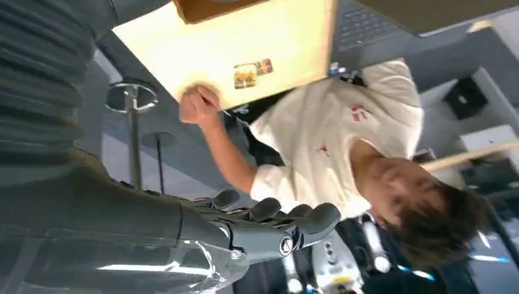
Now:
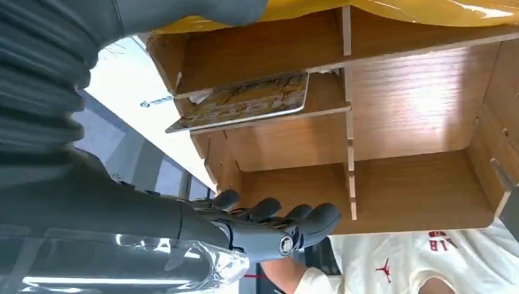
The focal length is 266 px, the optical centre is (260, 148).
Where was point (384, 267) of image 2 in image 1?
[323, 147]
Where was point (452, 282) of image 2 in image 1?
[372, 140]
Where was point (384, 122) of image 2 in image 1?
out of view
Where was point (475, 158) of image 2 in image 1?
out of view
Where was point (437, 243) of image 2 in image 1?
[358, 114]
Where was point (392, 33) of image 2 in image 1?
out of view
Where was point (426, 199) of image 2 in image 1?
out of view
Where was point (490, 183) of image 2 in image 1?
out of view
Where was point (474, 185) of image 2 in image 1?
out of view
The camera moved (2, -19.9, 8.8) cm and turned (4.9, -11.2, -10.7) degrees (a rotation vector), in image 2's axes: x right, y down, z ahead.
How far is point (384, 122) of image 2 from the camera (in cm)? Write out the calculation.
Same point in image 1: out of view, so can't triangulate
Depth by eye ≈ 20.4 cm
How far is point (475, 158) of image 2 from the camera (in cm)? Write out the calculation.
Same point in image 1: out of view, so can't triangulate
Depth by eye ≈ 20.2 cm
